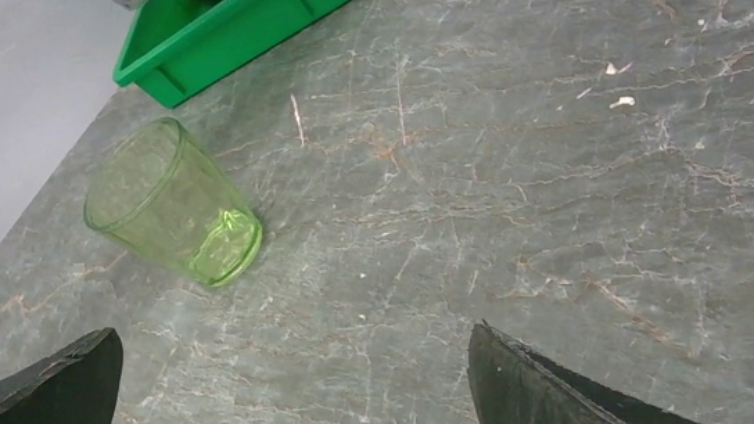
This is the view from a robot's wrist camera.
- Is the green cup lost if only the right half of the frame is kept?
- yes
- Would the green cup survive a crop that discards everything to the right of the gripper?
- yes
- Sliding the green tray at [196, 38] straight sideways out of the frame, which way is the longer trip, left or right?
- right
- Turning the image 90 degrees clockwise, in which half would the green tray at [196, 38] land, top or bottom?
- top
